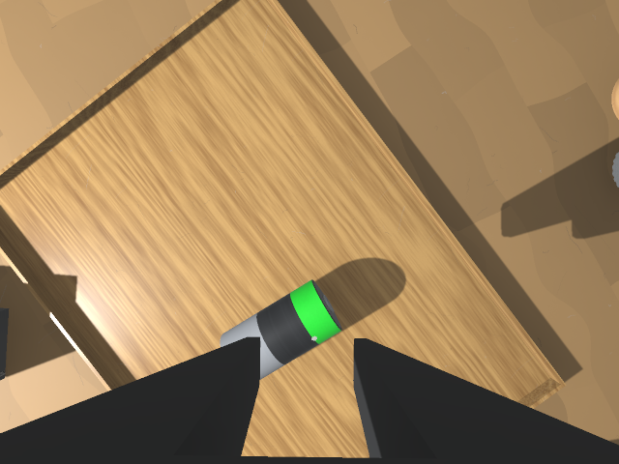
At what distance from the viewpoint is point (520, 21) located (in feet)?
0.660

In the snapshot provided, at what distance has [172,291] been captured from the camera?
0.675ft

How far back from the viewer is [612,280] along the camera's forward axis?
0.205 meters

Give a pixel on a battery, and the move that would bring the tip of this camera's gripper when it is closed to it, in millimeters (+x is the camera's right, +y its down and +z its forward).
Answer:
[288,327], offset (-10, 3, 54)

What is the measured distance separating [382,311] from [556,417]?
5.10 inches

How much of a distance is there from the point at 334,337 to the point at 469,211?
11.5cm

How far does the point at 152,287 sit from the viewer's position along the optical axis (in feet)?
0.675

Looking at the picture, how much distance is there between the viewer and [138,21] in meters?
0.204

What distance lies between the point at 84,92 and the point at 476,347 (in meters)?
0.291

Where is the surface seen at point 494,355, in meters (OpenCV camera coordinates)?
(0.115, 0.076, 0.204)

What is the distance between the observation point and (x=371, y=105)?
20.4 cm

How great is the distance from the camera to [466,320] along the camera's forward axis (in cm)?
20.4

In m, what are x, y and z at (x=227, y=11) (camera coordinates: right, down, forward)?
(-0.050, -0.134, 0.200)

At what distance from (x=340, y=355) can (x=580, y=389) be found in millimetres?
153

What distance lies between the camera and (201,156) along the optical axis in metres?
0.203

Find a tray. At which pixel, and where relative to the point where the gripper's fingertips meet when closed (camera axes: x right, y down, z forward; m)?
(242,223), offset (-0.041, -0.052, 0.085)
